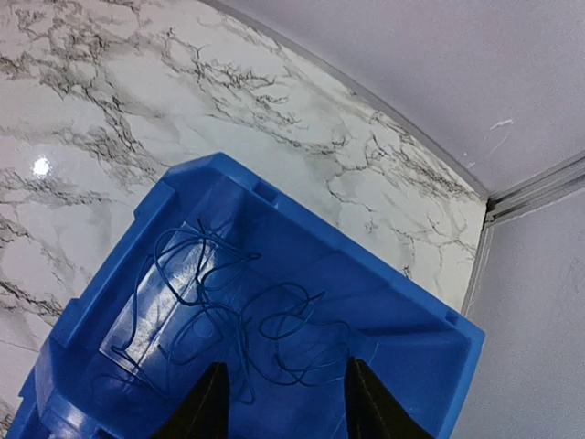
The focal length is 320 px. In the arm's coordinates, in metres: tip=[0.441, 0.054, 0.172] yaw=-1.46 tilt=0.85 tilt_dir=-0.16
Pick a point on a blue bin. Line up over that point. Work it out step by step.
Blue bin: pixel (79, 392)
Going straight down, the gripper lands at: (230, 349)
Gap right in the picture ≈ -0.084 m
Gap up in the picture ≈ -0.021 m
Picture right, in the arm's axes = (cos(yaw), sin(yaw)) = (cos(-1.46), sin(-1.46)) = (0.111, -0.994)
Picture up, in the arm's axes = (-sin(yaw), cos(yaw)) = (0.994, 0.111)
Move = gap right × picture right + gap up × picture up = -0.084 × (0.111, -0.994) + (-0.021) × (0.994, 0.111) = (-0.030, 0.081) m
Target = tip + move = (0.441, 0.054) + (-0.030, 0.081) = (0.411, 0.135) m
Distance to move = √((-0.030)² + 0.081²) = 0.086 m
Lined up to begin with (within 0.02 m)? 0.086 ≥ 0.02, so no
